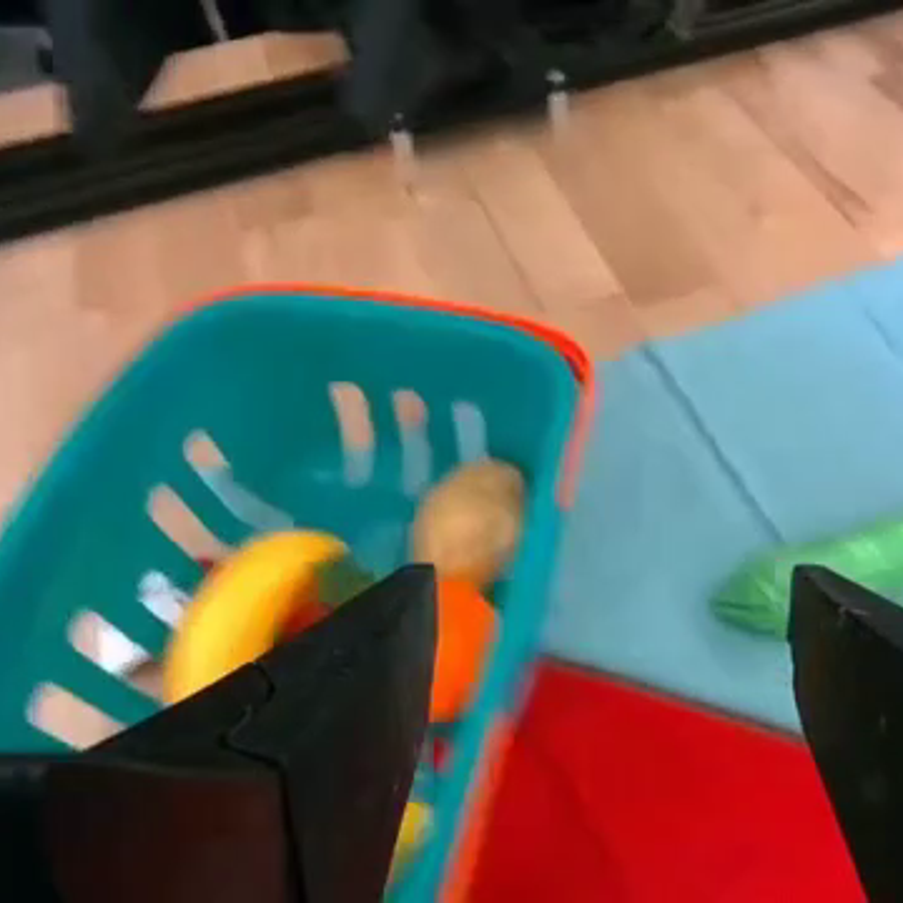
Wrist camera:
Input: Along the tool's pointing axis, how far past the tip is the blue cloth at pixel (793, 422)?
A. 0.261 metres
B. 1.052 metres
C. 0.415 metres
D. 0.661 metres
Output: A
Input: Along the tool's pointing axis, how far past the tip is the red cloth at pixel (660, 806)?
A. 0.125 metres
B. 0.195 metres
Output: A
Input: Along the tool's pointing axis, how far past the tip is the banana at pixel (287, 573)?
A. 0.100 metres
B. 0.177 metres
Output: B
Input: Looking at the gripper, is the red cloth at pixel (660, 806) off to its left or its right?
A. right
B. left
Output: A
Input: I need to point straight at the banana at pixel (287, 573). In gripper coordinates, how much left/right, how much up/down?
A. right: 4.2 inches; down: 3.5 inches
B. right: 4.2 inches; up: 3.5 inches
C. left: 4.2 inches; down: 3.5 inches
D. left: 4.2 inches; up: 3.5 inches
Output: C
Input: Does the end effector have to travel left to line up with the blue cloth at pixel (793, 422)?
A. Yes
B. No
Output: B
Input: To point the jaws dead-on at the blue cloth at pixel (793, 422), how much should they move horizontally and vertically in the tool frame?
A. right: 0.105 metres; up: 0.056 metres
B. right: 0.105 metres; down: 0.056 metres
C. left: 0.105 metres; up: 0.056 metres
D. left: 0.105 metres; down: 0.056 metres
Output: B
